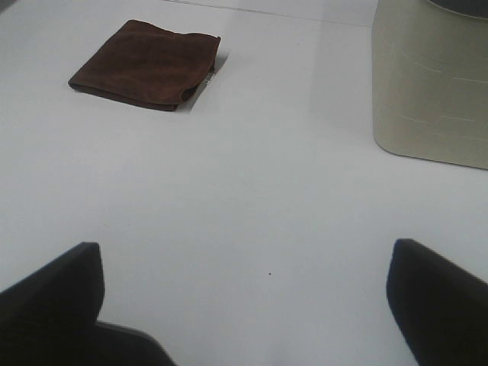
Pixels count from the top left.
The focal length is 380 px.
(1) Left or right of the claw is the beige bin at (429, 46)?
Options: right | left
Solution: right
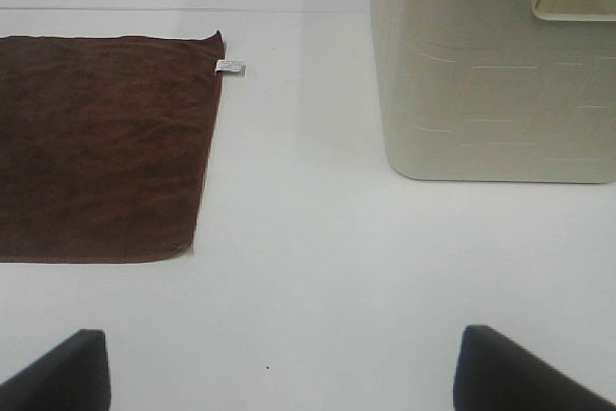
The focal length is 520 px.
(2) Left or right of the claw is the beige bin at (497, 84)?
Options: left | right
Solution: right
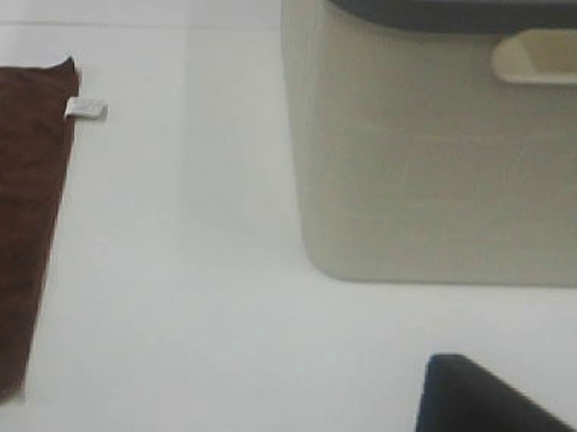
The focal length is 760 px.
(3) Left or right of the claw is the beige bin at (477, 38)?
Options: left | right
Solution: right
